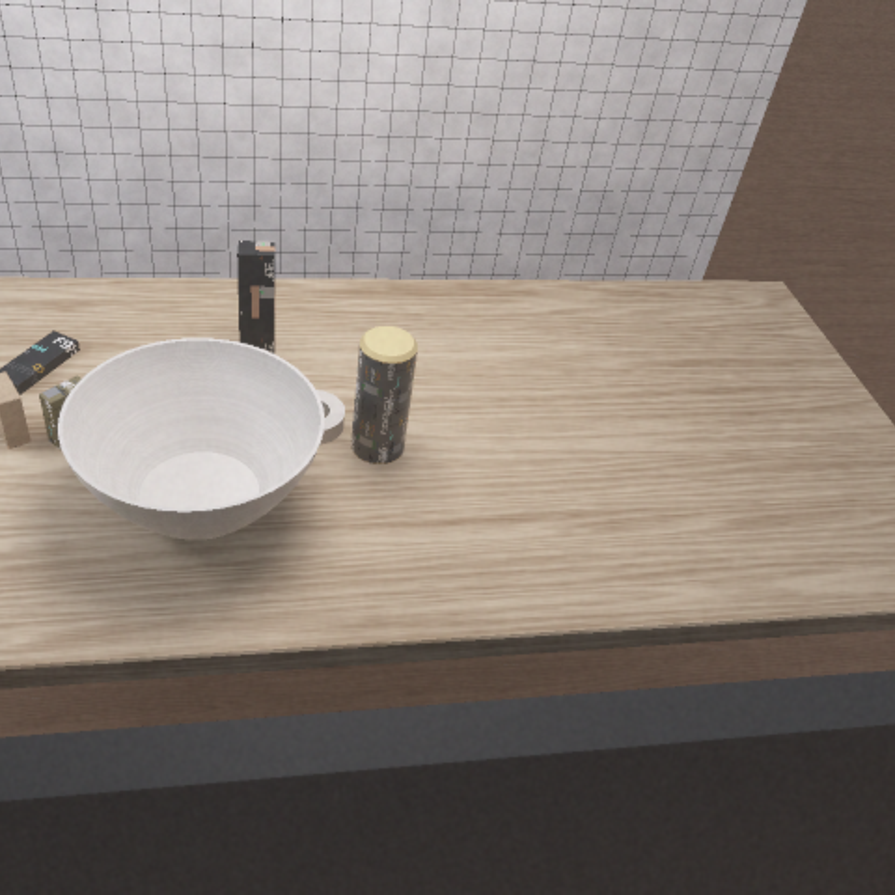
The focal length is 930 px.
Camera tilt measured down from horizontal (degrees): 42 deg
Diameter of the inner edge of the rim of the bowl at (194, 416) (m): 0.214 metres
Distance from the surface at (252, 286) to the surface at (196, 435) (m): 0.163 metres
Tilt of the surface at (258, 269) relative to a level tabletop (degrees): 90 deg
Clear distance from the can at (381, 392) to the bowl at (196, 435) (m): 0.044 metres
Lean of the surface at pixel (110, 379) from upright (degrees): 18 deg
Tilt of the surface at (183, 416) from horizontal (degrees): 55 deg
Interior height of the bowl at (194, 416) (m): 0.094 metres
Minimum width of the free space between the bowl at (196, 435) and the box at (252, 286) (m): 0.086 metres
